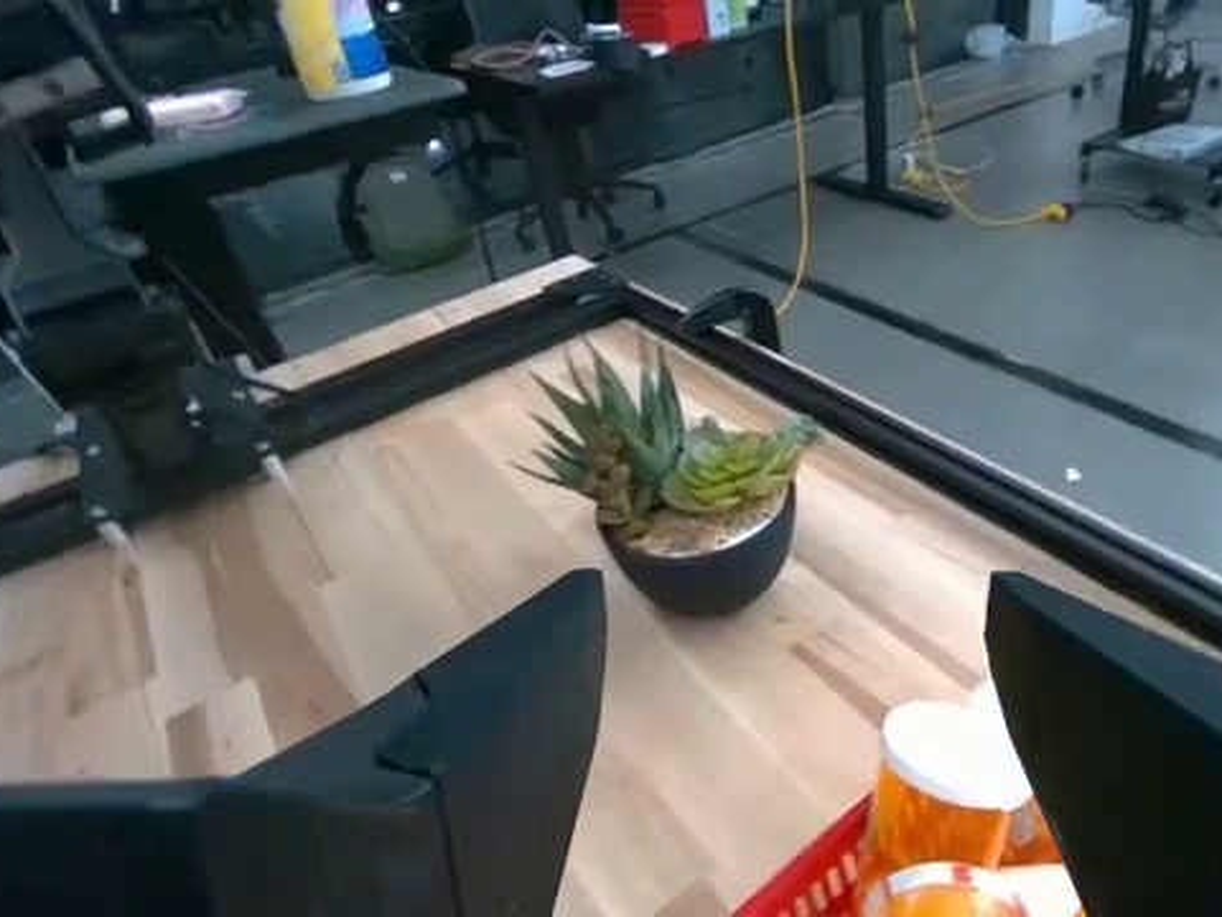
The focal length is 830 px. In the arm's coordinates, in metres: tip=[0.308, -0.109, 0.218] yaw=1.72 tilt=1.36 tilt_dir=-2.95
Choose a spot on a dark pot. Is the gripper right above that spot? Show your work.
Dark pot: pixel (701, 587)
Where the gripper would land: below the picture
Gap right in the picture ≈ -0.058 m
Gap up in the picture ≈ 0.217 m
Picture right, in the arm's axes = (cos(yaw), sin(yaw)) = (cos(1.72), sin(1.72)) = (-0.149, 0.989)
Picture up, in the arm's axes = (-sin(yaw), cos(yaw)) = (-0.989, -0.149)
Move = gap right * picture right + gap up * picture up = -0.058 * (-0.149, 0.989) + 0.217 * (-0.989, -0.149) = (-0.206, -0.090) m
Target = tip + move = (0.308, -0.109) + (-0.206, -0.090) = (0.102, -0.199) m
Length of the move = sqrt((-0.206)^2 + (-0.090)^2) = 0.225 m
Lined up (within 0.02 m)? 0.225 >= 0.02, so no
